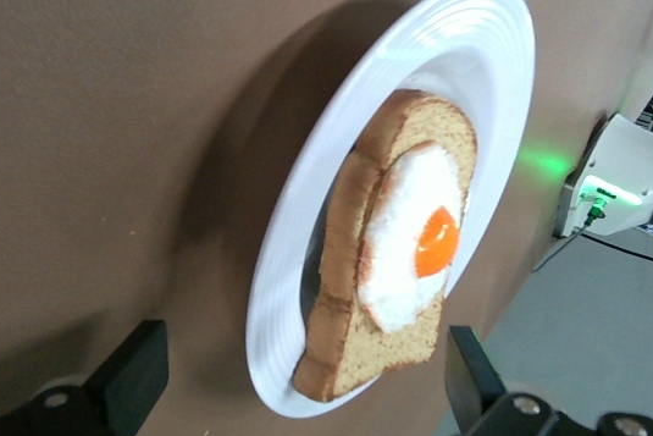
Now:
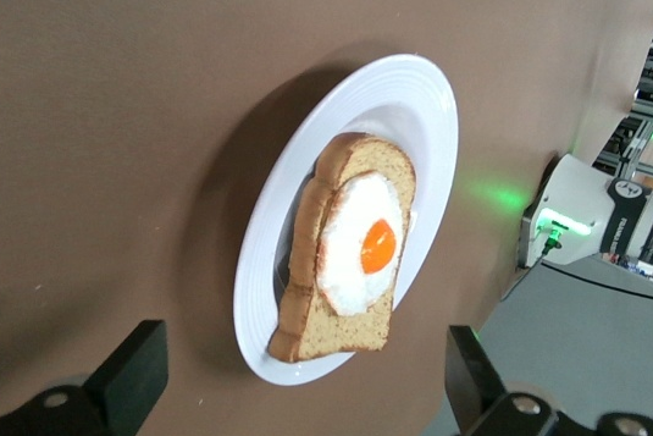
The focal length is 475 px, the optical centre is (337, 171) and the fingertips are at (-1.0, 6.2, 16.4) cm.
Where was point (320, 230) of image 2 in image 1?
[363, 225]
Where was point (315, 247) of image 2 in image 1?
[356, 248]
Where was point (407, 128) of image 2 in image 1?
[470, 83]
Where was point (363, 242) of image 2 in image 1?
[418, 239]
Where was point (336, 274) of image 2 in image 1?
[383, 283]
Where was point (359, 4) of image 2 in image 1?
out of view
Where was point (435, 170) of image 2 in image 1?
[499, 137]
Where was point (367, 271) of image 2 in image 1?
[422, 275]
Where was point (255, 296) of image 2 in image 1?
[276, 316]
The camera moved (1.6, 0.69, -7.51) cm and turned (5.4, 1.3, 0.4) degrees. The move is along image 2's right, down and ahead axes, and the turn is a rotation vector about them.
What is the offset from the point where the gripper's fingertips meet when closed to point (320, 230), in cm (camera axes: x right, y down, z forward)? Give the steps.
Same point in image 1: (363, 225)
Lens distortion: small
Without the rotation = (363, 225) rotated by (-5.4, -1.3, -0.4) degrees = (353, 271)
Parallax in y = 271 - 230 = 41 px
Pixels from centre = 271 - 171 = 100 px
Depth = (focal length * move down - pixels from centre * move ahead) / parallax = (475 * 0.69 - 100 * (-7.51)) / 41 = (327.75 - (-751)) / 41 = 1078.75 / 41 = 26.3 cm
Right of the camera = (x - centre x) * depth / focal length = (320 - 337) * 26.3 / 475 = -0.9 cm
Down from the camera = (y - centre y) * depth / focal length = (230 - 171) * 26.3 / 475 = 3.3 cm
From the fingertips = (right, down, depth) - fingertips = (-0.9, 3.3, 26.3) - (-1.0, 6.2, 16.4) = (0.1, -2.9, 9.9) cm
Would closing now pinch that exact spot? no
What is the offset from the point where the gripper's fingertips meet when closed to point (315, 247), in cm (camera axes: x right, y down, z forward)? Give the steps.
Same point in image 1: (356, 248)
Lens distortion: small
Without the rotation = (356, 248) rotated by (-5.4, -1.3, -0.4) degrees = (346, 295)
Parallax in y = 295 - 247 = 48 px
Pixels from centre = 295 - 171 = 124 px
Depth = (focal length * move down - pixels from centre * move ahead) / parallax = (475 * 0.69 - 124 * (-7.51)) / 48 = (327.75 - (-931.24)) / 48 = 1258.99 / 48 = 26.2 cm
Right of the camera = (x - centre x) * depth / focal length = (315 - 337) * 26.2 / 475 = -1.2 cm
Down from the camera = (y - centre y) * depth / focal length = (247 - 171) * 26.2 / 475 = 4.2 cm
From the fingertips = (right, down, depth) - fingertips = (-1.2, 4.2, 26.2) - (-1.0, 6.2, 16.4) = (-0.2, -2.0, 9.8) cm
Would closing now pinch that exact spot? no
